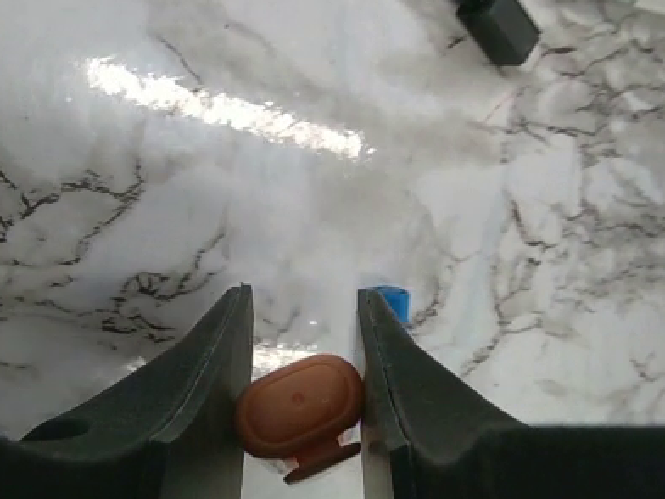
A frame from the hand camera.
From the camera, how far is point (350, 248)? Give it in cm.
18.6

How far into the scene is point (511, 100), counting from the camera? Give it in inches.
8.4

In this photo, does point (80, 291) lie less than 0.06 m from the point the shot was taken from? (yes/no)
No

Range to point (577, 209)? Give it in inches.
9.6

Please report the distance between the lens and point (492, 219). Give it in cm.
21.9

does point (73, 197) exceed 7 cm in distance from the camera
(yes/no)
Yes

